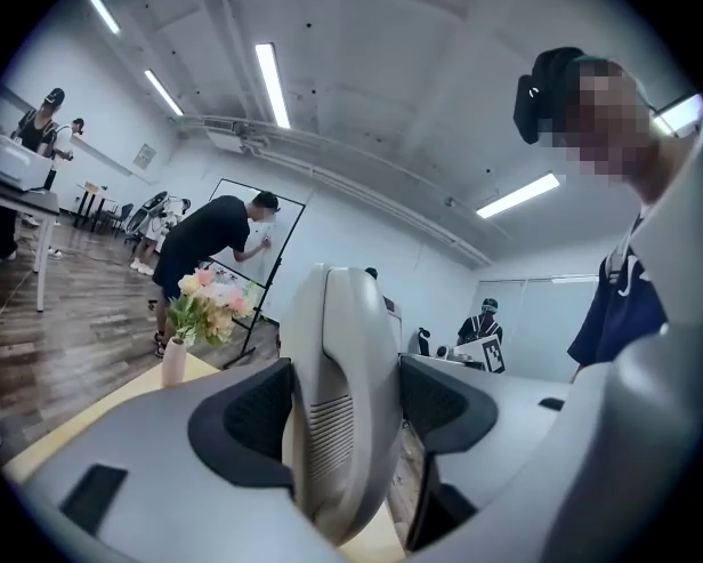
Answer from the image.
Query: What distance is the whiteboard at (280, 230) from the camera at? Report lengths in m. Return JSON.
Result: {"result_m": 1.566}
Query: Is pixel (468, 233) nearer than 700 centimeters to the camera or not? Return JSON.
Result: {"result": true}
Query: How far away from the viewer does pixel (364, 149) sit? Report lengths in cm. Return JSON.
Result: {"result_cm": 302.7}
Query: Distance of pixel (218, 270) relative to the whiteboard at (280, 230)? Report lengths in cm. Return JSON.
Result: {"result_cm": 210.8}
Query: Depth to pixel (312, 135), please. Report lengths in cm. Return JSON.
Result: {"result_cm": 210.9}
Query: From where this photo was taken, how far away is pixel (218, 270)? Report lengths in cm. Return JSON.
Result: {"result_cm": 269.4}
